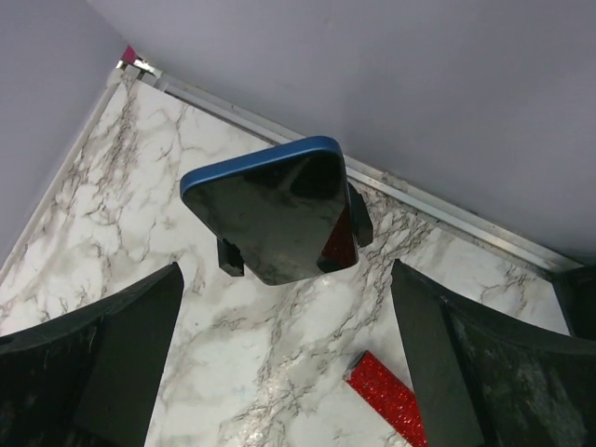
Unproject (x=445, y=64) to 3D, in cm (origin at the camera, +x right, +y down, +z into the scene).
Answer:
(8.9, -9.9, 22.3)

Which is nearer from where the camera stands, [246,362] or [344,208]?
[344,208]

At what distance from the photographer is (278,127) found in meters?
0.457

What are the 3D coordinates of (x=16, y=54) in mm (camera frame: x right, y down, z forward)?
(-295, -178, 376)

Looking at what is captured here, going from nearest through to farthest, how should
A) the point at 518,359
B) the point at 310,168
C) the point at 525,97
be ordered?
the point at 518,359, the point at 310,168, the point at 525,97

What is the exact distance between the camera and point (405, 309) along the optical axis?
0.129 meters

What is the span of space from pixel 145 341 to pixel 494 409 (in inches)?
3.81

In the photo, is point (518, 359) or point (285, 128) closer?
point (518, 359)

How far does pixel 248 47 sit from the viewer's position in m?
0.331

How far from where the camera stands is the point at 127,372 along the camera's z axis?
0.102 m

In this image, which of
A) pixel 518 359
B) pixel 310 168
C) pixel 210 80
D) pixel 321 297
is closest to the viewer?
pixel 518 359

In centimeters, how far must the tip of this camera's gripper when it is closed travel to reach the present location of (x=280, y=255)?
6.7

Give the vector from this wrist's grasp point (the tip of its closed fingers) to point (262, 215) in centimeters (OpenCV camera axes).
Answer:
(-1.2, -2.4, 2.2)

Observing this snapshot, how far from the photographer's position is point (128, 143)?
1.525ft

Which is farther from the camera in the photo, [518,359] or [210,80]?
[210,80]

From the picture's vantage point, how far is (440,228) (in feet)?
1.328

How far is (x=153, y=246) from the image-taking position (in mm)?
441

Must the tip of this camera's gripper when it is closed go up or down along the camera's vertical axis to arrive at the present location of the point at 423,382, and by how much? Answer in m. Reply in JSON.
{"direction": "down", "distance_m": 0.028}

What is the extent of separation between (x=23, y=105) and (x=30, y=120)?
19 mm

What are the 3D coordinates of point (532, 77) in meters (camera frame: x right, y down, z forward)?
(0.128, -0.081, 0.199)

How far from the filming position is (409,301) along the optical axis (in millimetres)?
124

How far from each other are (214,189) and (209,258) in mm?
296

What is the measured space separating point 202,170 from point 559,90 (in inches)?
7.72

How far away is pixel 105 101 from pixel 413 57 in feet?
1.372

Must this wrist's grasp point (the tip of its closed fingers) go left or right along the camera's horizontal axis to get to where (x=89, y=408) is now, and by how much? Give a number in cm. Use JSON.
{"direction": "left", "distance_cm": 4.3}

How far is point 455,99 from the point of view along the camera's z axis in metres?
0.250

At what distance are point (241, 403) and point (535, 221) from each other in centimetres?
36.8
